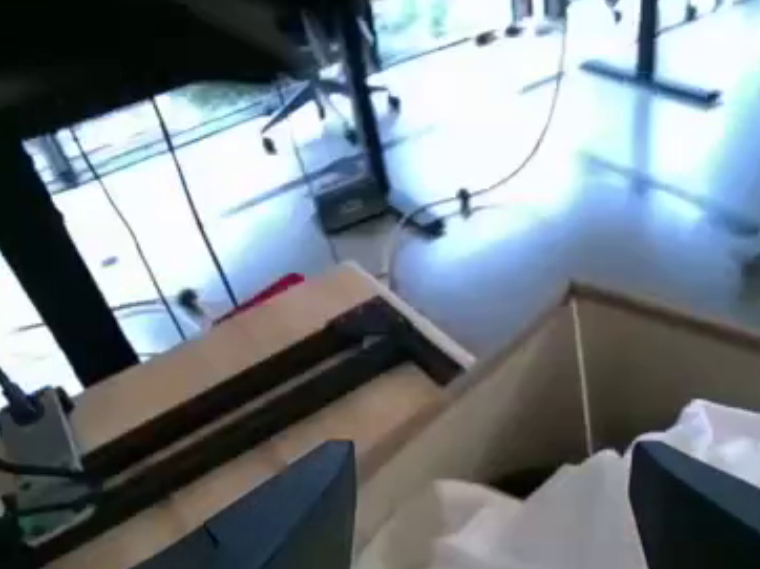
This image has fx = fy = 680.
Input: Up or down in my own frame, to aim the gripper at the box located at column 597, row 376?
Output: down
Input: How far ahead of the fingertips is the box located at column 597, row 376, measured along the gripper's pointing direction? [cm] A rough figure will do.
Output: 20
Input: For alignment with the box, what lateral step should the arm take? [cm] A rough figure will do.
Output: 7 right
